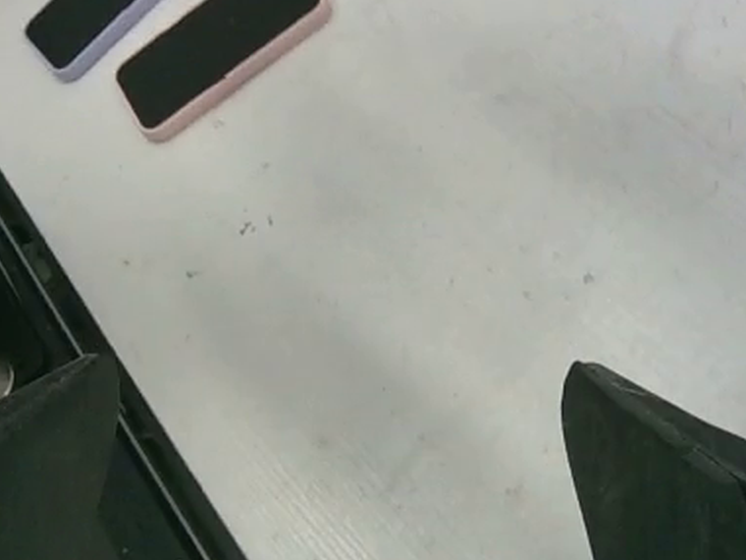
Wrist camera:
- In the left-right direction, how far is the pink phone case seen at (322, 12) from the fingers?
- 1.8 cm to the left
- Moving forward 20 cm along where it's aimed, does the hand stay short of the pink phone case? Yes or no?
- yes
